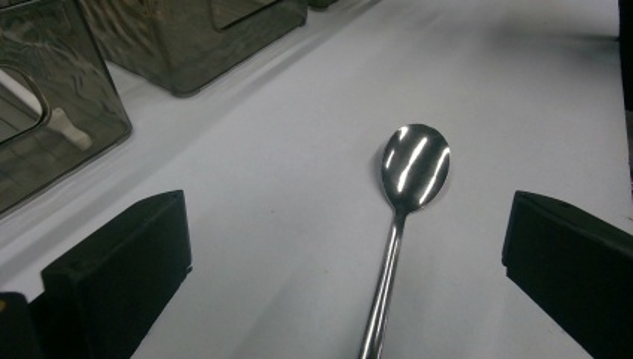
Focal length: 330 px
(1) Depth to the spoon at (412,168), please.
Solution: 0.175 meters.
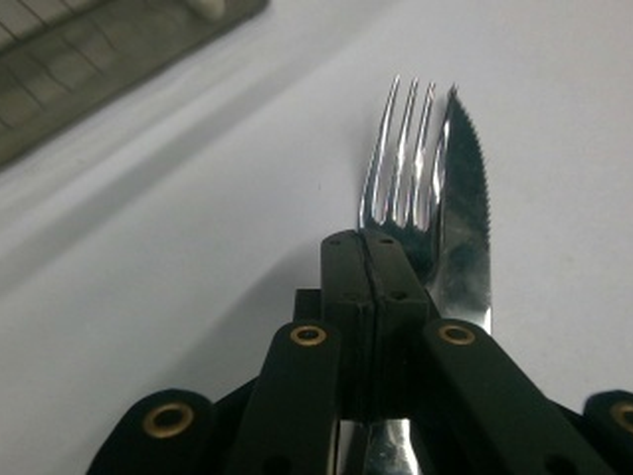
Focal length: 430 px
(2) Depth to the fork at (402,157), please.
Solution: 0.128 meters.
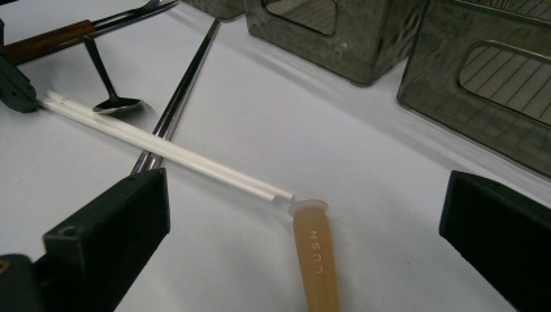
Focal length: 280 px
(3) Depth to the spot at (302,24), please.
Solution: 0.233 meters.
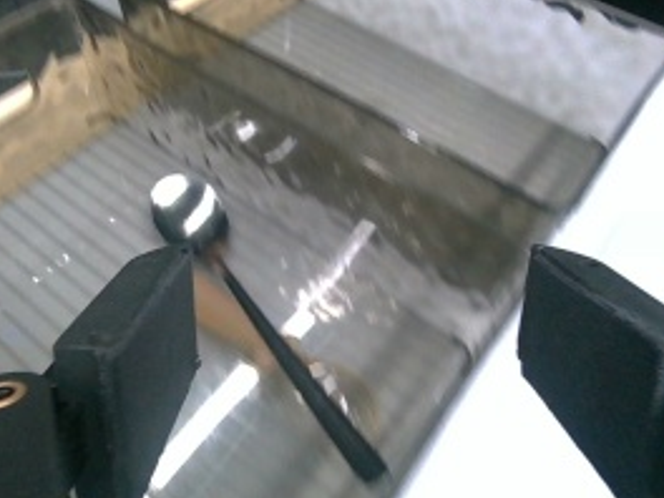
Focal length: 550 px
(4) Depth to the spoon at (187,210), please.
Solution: 0.265 meters.
